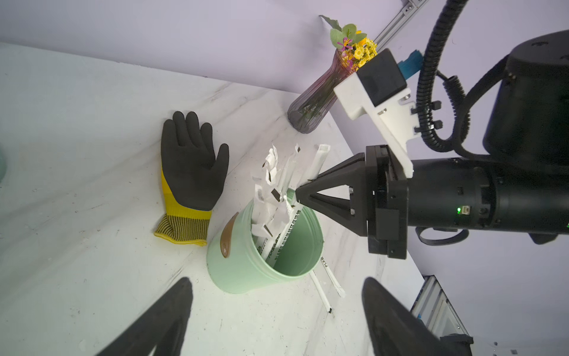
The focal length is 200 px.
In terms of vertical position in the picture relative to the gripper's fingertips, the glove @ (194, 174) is further up.
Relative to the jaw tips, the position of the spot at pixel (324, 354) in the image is lower.
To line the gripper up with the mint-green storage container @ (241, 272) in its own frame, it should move 0.045 m left and 0.113 m down.
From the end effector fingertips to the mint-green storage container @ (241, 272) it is 0.157 m.
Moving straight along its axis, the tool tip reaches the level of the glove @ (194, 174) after 0.251 m.
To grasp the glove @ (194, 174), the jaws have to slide left.
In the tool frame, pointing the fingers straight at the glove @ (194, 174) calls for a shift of 0.149 m left and 0.069 m down.
